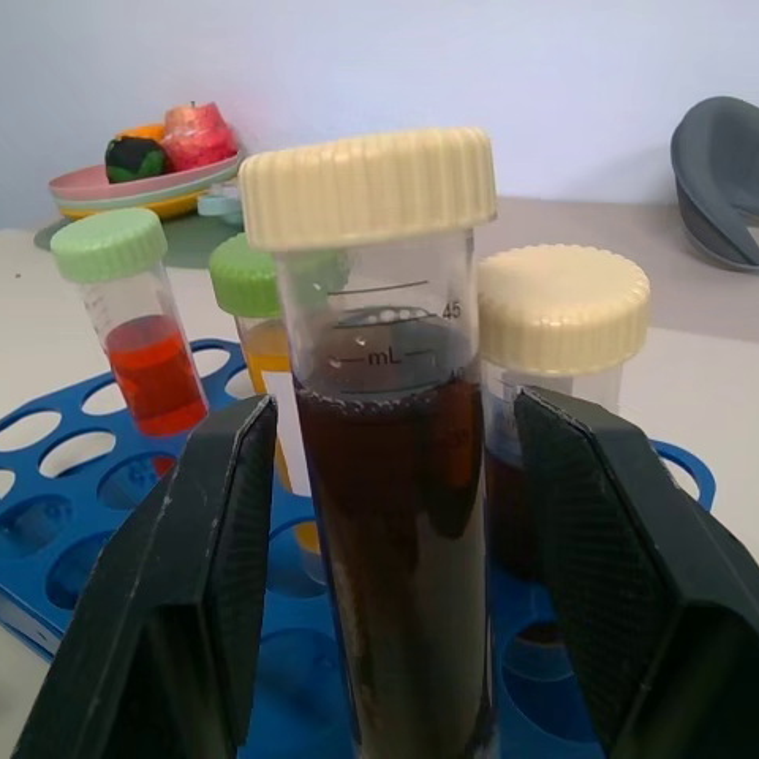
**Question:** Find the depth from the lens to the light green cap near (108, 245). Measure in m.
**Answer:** The light green cap near (108, 245) sits about 0.192 m away.

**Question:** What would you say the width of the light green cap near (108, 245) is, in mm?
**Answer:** Around 34 mm across.

